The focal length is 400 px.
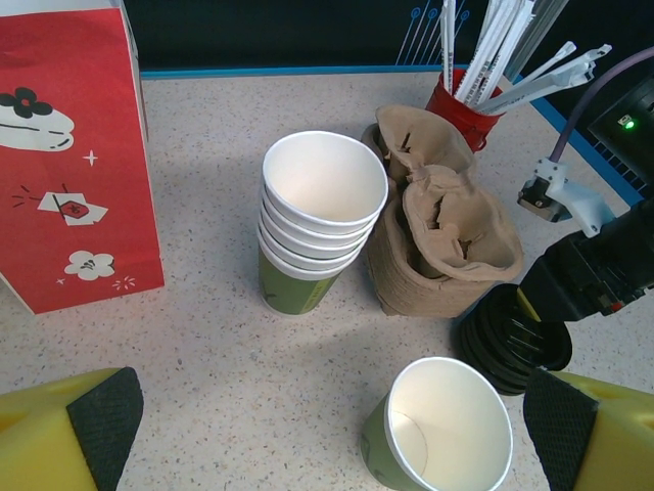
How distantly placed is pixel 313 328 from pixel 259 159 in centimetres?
23.7

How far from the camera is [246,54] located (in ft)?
2.03

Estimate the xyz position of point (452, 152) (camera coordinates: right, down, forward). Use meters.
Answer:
(0.132, -0.097, 0.418)

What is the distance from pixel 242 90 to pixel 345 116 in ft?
0.52

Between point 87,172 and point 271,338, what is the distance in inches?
8.35

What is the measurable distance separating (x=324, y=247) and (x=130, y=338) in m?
0.20

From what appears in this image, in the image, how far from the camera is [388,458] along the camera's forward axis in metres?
0.26

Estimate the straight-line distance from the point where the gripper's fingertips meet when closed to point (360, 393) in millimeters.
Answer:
294

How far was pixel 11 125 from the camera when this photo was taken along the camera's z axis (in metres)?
0.20

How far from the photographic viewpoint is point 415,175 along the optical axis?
0.37 metres

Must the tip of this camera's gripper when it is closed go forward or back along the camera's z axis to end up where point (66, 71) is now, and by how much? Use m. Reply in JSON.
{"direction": "forward", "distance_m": 0.096}

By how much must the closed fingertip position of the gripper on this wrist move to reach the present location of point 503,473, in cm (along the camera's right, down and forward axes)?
(10.8, 10.7, 15.2)

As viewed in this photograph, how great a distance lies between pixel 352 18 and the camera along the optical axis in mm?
641

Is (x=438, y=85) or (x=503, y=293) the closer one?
(x=503, y=293)

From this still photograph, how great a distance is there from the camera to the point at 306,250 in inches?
10.82

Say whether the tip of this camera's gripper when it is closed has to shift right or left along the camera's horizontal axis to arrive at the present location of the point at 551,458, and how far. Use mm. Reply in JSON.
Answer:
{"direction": "right", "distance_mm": 46}

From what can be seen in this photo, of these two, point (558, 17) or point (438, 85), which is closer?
point (438, 85)

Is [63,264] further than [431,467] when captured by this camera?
No

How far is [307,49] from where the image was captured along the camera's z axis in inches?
25.73

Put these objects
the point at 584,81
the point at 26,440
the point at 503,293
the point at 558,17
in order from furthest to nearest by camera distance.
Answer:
1. the point at 558,17
2. the point at 584,81
3. the point at 503,293
4. the point at 26,440

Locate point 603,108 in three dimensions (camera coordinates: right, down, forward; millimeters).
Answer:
(501, -246, 713)

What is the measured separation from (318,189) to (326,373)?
17.4 cm

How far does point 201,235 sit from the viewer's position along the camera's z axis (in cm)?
42.4

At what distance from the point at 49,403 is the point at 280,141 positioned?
23.5 cm

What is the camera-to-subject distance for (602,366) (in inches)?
17.53

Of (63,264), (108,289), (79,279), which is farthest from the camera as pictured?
(108,289)

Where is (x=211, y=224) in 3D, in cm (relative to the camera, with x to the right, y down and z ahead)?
(-12.7, -2.2, 43.5)
